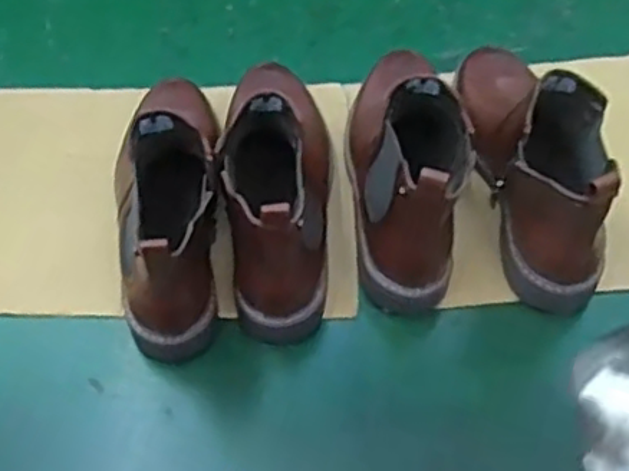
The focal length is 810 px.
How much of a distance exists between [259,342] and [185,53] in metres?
0.347

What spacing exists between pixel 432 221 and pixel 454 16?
0.365 metres

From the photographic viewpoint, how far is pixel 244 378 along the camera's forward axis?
66.3 cm

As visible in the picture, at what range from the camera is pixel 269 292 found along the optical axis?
620 millimetres

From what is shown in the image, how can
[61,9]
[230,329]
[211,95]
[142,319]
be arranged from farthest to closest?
[61,9]
[211,95]
[230,329]
[142,319]

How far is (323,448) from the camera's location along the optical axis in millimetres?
644

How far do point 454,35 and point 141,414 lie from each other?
0.496m

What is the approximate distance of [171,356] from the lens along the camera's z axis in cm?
65.4

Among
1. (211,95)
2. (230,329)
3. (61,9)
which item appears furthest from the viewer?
(61,9)

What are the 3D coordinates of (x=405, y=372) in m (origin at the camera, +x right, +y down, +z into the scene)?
(0.071, 0.109, 0.672)

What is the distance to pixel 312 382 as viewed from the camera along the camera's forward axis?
66.9cm

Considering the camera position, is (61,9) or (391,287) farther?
(61,9)

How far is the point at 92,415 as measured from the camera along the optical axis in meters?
0.631

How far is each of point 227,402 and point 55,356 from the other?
14.5cm

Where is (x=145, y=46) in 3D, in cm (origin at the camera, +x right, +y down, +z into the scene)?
(-18.3, -20.5, 85.6)

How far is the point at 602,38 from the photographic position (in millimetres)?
853

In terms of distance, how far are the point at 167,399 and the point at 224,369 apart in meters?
0.052

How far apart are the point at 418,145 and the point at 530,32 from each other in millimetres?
235

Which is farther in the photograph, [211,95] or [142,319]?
[211,95]

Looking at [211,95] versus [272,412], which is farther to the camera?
[211,95]

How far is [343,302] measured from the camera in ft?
2.241

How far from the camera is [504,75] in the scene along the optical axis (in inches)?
30.28

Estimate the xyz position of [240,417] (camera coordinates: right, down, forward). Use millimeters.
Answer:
(-59, 141, 646)
